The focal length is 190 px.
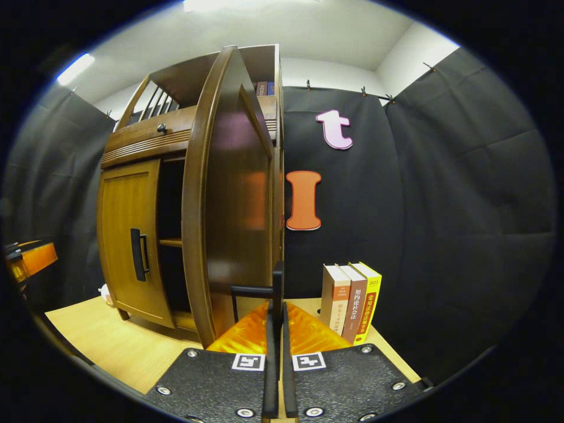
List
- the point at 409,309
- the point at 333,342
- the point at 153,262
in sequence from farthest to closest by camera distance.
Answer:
the point at 409,309 > the point at 153,262 > the point at 333,342

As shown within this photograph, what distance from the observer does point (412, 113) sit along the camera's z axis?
2.434 feet

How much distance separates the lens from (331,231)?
0.90 meters

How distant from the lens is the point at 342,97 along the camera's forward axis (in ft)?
3.18

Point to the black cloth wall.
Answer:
(456, 222)

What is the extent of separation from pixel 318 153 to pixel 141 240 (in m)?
0.90

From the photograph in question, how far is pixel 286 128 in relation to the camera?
3.113 ft

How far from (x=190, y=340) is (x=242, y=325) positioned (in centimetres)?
58.1

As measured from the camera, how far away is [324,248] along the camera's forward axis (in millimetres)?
897

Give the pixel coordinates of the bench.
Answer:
(116,347)

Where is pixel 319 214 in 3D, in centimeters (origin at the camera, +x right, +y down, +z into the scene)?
(18.5, 1.4, 91.2)

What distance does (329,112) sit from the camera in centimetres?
94.9

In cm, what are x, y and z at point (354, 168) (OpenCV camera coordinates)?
(38.5, -25.7, 91.7)

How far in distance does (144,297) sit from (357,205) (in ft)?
3.25

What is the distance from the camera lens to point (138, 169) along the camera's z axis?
0.38 m

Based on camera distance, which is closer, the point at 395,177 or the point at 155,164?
the point at 155,164

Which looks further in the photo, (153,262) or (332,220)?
(332,220)

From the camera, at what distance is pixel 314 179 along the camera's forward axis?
36.23 inches

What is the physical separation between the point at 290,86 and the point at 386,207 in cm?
105.4
